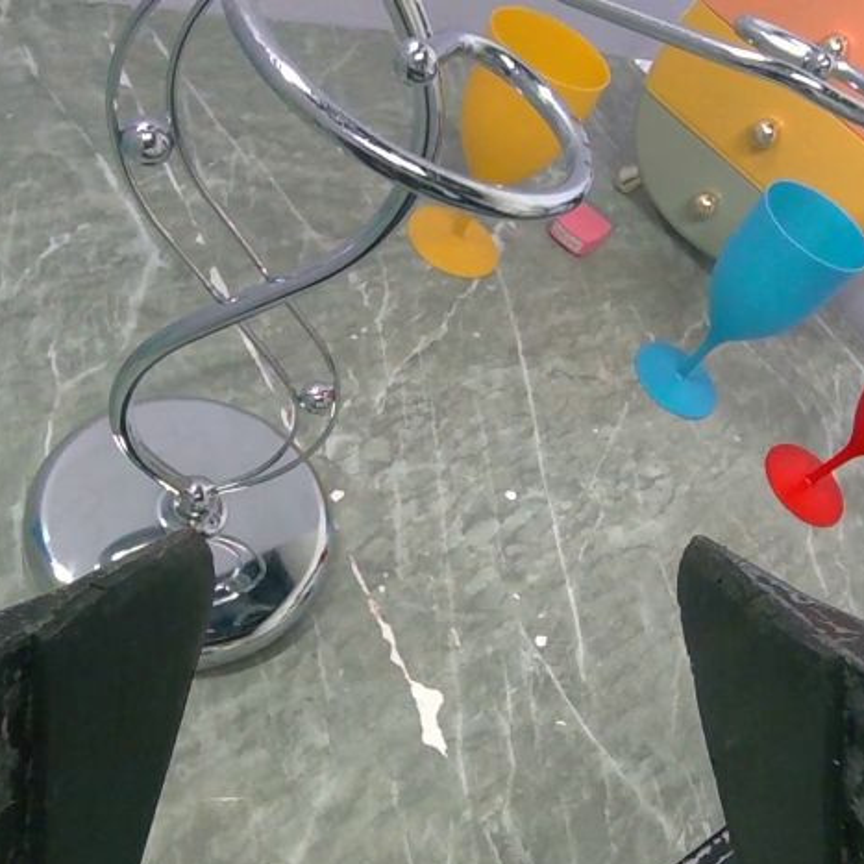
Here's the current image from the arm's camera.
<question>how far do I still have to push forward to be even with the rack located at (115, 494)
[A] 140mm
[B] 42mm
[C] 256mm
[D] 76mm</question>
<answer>A</answer>
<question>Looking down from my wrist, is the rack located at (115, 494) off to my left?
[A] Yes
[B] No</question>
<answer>A</answer>
